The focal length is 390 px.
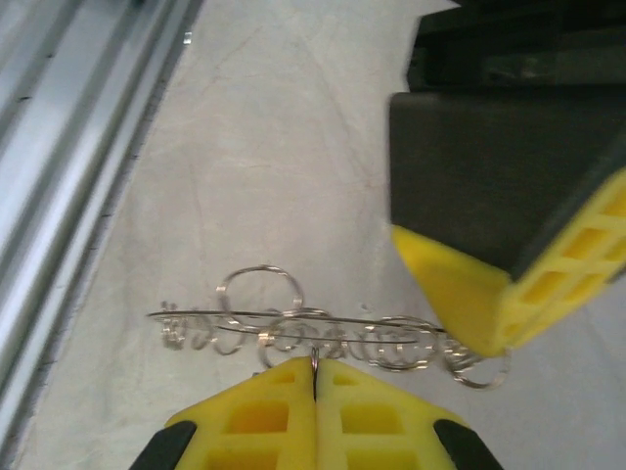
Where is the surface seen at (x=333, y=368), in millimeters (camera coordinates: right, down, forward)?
(5, 29, 84)

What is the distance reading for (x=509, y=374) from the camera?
29.4cm

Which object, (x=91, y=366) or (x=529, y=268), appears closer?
(x=529, y=268)

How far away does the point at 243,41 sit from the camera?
0.271 meters

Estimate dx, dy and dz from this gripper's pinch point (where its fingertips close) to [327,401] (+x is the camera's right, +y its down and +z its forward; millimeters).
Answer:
(2, -5, -23)

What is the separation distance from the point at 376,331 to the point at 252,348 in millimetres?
85

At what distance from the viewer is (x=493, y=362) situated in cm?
29.2

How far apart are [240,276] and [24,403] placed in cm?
12.0

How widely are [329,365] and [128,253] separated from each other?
0.164 meters

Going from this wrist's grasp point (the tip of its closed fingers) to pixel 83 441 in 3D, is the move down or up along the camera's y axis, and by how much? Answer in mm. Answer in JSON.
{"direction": "down", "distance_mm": 64}

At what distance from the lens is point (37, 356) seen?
18.7cm

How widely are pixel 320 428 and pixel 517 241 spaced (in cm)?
4.8

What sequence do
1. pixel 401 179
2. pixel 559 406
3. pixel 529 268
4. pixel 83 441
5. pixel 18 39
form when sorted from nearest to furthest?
pixel 529 268 < pixel 401 179 < pixel 83 441 < pixel 18 39 < pixel 559 406

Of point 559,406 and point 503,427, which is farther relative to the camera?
point 559,406

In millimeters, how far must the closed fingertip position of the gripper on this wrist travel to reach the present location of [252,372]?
141

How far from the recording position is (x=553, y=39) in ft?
0.234

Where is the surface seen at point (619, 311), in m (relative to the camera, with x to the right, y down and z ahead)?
(0.296, 0.072, 0.363)

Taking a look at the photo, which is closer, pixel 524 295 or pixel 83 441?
pixel 524 295

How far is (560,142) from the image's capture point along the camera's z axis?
0.212 ft

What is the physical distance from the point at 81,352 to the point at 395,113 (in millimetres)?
189

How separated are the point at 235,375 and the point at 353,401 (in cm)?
16.3

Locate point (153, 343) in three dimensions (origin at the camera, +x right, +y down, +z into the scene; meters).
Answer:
(-0.084, 0.057, 0.206)

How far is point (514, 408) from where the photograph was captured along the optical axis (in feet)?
0.948

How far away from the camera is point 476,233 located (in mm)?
78

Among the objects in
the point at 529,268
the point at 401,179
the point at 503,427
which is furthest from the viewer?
the point at 503,427

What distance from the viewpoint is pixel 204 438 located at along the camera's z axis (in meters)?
0.060

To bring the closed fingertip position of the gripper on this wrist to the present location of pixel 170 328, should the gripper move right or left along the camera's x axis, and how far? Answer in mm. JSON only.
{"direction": "left", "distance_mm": 77}
